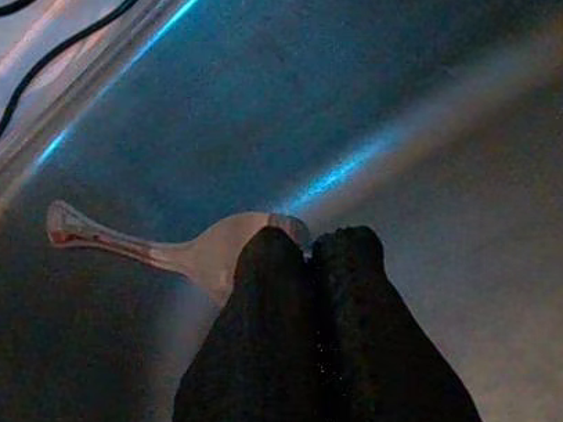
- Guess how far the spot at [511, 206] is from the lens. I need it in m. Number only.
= 0.313
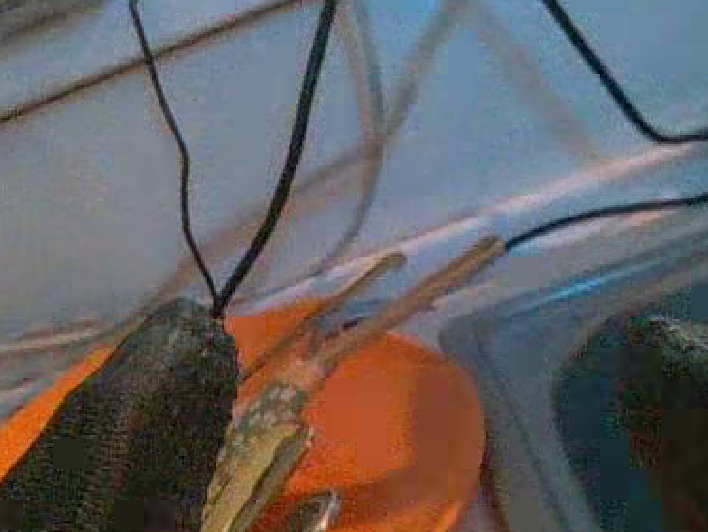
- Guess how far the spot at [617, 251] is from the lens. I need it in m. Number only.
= 0.444
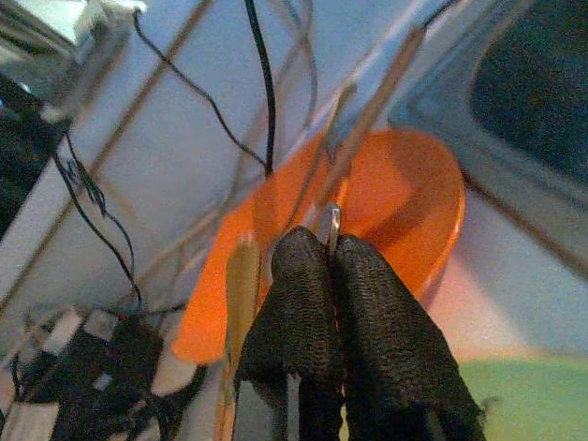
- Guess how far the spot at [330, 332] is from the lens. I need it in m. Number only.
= 0.065
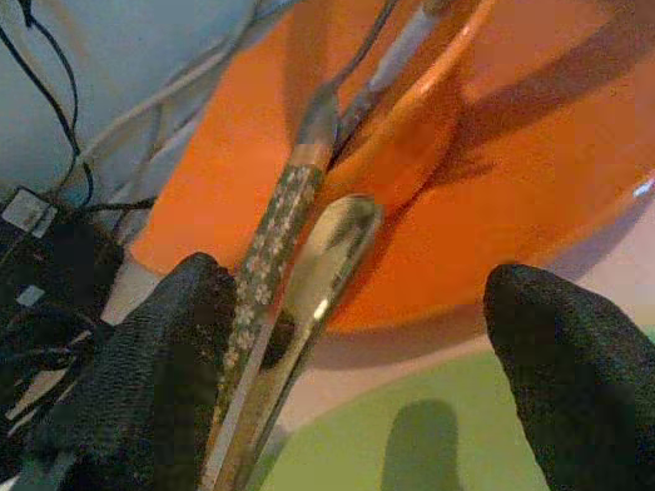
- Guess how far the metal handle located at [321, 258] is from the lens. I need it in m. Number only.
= 0.110
